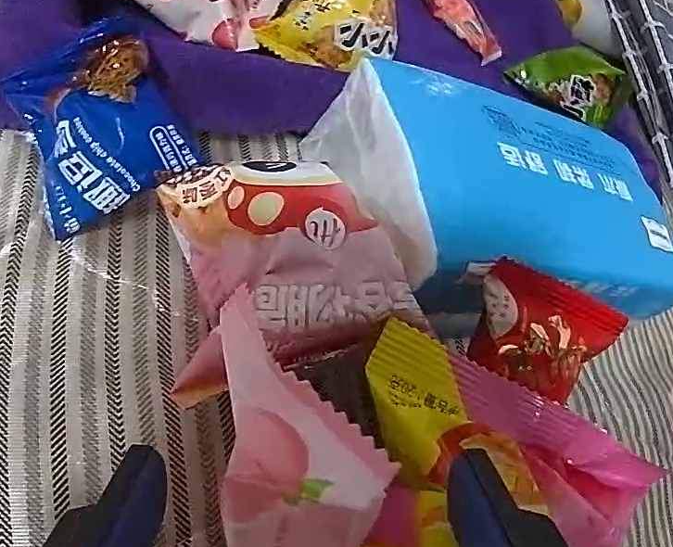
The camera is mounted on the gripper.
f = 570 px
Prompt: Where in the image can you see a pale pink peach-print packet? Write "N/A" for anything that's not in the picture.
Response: (296, 489)

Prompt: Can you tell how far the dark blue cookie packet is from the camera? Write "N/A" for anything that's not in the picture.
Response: 15.2cm

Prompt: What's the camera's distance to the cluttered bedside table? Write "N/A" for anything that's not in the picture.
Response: N/A

